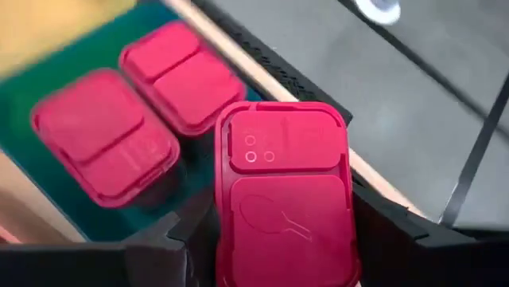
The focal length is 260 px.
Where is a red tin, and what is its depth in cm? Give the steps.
Position in the image: (284, 202)
Opposite edges: (215, 194), (351, 194)
Span in the image = 351 − 215 = 136 px
Real span ≈ 4.6 cm
Distance from the camera = focal length × real span ÷ span in the image = 260 × 4.6 ÷ 136 = 8.8 cm
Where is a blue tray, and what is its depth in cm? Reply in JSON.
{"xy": [55, 191], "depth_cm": 13.9}
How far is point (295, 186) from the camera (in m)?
0.08
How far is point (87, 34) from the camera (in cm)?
16.9
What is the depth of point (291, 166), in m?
0.09
